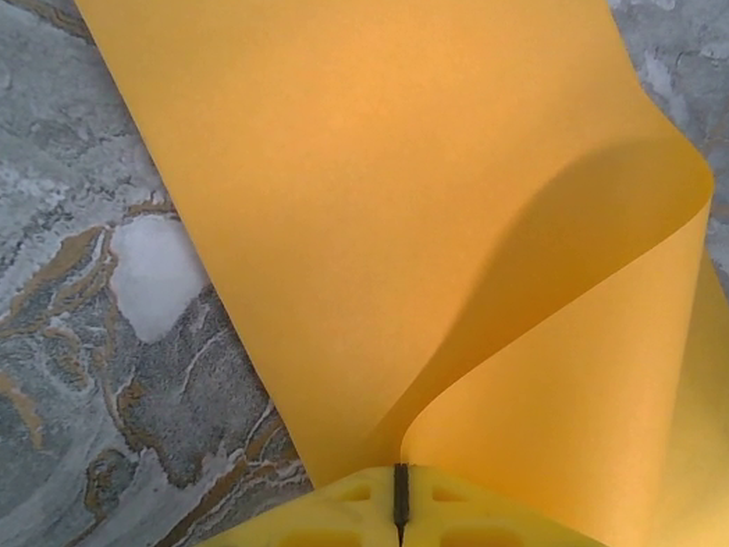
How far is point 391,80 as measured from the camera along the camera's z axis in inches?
3.84

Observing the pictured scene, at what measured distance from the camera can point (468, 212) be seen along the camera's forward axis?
9.9 cm

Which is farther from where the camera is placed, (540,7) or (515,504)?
(540,7)

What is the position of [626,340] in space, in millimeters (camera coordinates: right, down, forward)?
(46, 12, 94)

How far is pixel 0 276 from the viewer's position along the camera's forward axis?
83 millimetres

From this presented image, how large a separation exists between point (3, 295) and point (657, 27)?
0.133 metres

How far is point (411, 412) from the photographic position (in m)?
0.094

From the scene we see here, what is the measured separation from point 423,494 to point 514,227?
5.1 cm

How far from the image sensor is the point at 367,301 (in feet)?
0.309

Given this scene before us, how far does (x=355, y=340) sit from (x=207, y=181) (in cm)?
3.5

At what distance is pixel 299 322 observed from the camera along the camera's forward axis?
3.60 inches

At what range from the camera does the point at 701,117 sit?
116 mm

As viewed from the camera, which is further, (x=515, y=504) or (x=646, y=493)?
(x=646, y=493)

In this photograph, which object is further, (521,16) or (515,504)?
(521,16)

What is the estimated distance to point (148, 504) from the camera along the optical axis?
0.085 meters

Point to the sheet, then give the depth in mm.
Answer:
(398, 183), 97 mm

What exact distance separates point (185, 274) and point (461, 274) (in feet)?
0.154

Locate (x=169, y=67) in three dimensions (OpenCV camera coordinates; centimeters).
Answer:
(-3.1, -3.3, 8.9)
